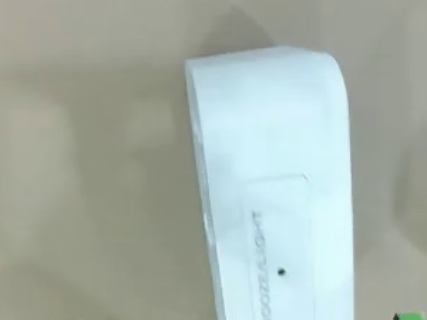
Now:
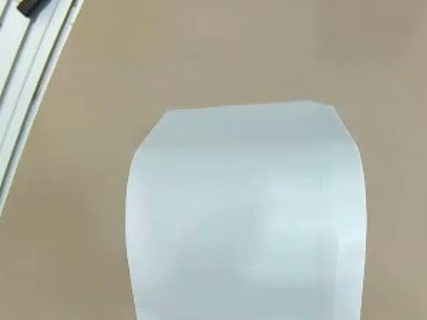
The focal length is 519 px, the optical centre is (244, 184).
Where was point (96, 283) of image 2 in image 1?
out of view
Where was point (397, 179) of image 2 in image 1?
[374, 100]
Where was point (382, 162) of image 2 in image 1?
[362, 69]
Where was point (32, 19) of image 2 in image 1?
out of view
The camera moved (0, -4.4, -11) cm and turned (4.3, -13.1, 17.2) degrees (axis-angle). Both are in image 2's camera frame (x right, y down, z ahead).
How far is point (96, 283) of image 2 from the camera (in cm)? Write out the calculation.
In image 1: out of view, so can't triangulate
Depth ≈ 33.5 cm
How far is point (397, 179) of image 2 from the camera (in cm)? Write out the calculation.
In image 1: (374, 100)
Lens distortion: too large to triangulate
Depth ≈ 33.1 cm
